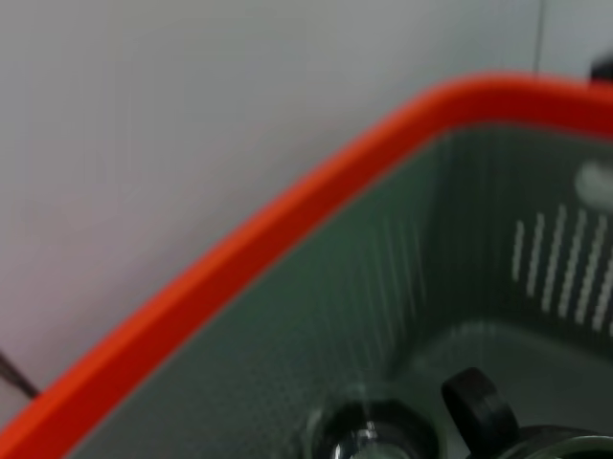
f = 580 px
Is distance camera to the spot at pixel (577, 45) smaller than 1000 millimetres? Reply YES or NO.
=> YES
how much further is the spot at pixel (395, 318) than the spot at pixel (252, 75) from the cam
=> 99 millimetres
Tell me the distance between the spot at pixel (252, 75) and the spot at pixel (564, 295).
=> 229 millimetres
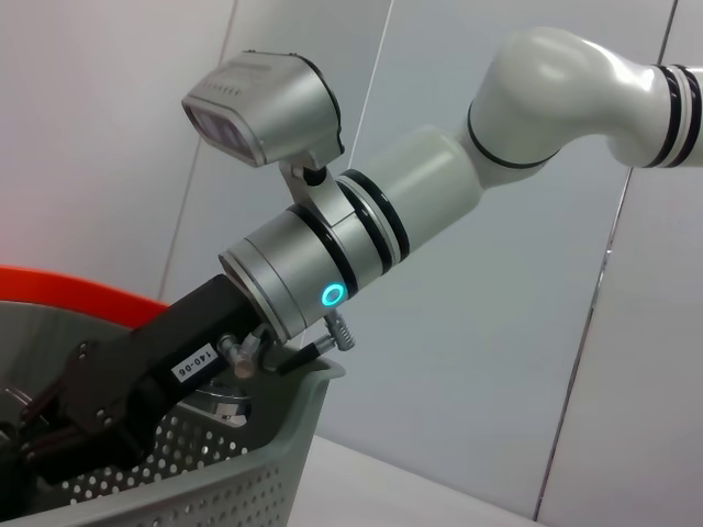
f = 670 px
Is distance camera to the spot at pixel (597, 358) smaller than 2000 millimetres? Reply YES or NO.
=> YES
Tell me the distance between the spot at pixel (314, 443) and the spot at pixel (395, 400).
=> 132 millimetres
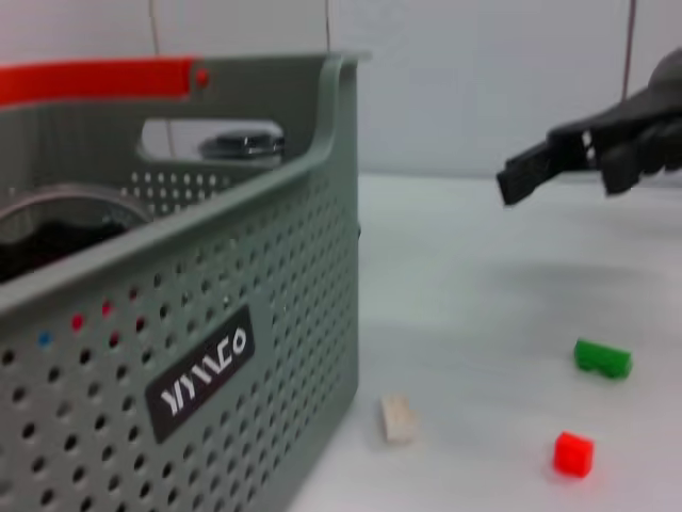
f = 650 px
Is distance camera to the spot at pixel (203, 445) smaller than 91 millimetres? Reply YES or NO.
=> NO
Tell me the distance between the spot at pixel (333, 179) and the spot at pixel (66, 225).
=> 123 millimetres
